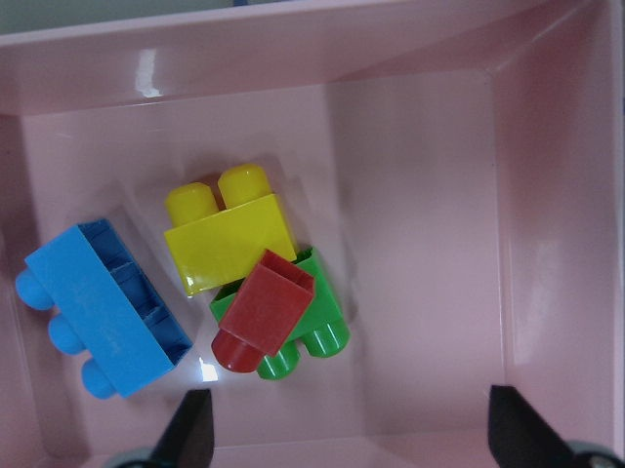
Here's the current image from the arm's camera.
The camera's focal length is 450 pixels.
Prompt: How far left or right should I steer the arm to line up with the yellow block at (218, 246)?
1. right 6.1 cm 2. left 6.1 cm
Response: 2

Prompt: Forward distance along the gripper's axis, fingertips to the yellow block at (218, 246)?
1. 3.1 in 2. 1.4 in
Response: 1

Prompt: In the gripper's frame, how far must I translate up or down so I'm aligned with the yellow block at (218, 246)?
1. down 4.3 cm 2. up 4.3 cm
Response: 2

